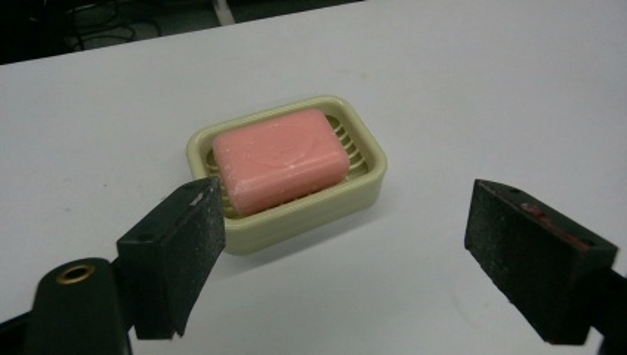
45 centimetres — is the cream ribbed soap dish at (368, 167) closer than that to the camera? yes
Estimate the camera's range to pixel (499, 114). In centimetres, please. Estimated at 29.1 centimetres.
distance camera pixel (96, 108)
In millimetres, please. It's 265 millimetres away.
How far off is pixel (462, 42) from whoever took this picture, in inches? Its depth is about 13.7 inches.
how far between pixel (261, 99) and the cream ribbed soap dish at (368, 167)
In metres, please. About 0.121 metres.
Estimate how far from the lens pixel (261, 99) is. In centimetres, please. Somewhere near 28.2 centimetres.
